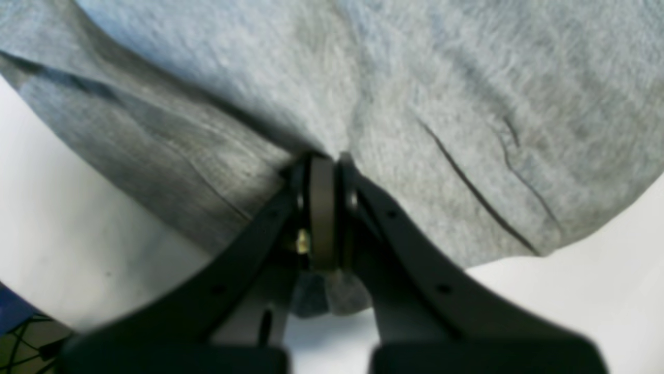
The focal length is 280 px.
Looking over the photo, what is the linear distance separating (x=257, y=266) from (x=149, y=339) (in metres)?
0.023

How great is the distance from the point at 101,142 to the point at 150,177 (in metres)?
0.022

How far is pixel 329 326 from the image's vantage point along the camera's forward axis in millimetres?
149

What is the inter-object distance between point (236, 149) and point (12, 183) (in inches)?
4.11

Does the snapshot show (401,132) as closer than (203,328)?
No

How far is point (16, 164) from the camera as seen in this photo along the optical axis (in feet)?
0.397

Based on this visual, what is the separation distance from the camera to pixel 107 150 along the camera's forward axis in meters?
0.112

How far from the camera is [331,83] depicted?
0.356ft

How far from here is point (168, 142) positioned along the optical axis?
111 mm

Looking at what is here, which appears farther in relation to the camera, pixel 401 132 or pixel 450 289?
pixel 401 132

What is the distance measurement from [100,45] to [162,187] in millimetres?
55

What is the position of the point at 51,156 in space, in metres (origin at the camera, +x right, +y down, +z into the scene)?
(-0.123, -0.014, 0.123)

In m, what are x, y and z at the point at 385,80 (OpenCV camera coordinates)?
(0.022, -0.044, 0.119)

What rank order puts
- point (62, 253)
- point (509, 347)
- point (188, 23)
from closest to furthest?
point (509, 347), point (188, 23), point (62, 253)

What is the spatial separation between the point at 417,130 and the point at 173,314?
0.112 m

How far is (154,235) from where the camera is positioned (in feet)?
0.443

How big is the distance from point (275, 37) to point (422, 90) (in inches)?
2.64

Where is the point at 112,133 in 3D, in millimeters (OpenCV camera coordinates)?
(-85, -21, 110)

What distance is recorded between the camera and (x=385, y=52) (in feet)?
0.385

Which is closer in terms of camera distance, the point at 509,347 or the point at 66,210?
the point at 509,347

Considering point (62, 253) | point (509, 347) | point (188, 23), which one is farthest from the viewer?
point (62, 253)

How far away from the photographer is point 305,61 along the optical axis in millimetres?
102

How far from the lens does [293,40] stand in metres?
0.099
